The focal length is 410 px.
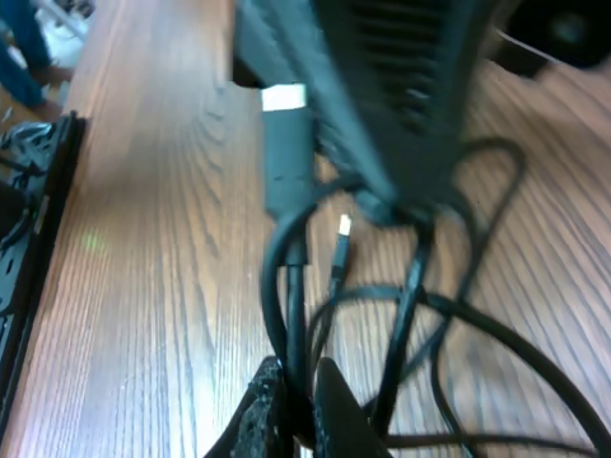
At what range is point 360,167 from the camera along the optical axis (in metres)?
0.08

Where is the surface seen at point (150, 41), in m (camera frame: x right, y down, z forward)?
(-0.198, -0.241, 0.528)

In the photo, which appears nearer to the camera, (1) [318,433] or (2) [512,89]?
(1) [318,433]

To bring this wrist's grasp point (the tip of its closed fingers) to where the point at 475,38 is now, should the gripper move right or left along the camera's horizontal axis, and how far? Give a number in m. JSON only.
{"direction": "right", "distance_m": 0.035}

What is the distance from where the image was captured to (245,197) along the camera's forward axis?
33.2 centimetres

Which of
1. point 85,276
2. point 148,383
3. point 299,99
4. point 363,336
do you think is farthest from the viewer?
point 85,276

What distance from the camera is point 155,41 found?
0.52 m

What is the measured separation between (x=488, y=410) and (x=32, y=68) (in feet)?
7.64

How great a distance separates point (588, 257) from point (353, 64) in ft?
0.63

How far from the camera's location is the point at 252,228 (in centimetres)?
31.4

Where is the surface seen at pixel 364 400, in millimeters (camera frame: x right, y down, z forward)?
(32, 93, 225)

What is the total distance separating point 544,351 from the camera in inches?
7.83

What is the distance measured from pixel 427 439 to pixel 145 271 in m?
0.25

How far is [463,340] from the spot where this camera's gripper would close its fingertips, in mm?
150

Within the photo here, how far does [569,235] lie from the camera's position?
21.7 cm

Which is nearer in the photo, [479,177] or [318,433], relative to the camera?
[318,433]

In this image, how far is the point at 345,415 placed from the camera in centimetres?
6.6

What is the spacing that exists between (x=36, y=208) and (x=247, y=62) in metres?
0.38

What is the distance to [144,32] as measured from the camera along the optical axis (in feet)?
1.80

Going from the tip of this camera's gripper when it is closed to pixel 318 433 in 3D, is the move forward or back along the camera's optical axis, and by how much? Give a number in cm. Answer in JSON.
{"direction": "back", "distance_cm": 2.9}

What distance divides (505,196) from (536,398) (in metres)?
0.11

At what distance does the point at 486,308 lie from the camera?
0.22m

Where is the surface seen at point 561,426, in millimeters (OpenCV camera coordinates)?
(116, 89, 184)

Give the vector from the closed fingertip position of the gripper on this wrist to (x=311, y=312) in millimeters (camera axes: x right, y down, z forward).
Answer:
(3, 18, 167)

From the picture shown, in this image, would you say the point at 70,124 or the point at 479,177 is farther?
the point at 70,124

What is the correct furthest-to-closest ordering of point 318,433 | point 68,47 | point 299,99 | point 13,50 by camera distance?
point 68,47, point 13,50, point 299,99, point 318,433

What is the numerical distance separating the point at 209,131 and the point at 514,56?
29.5 cm
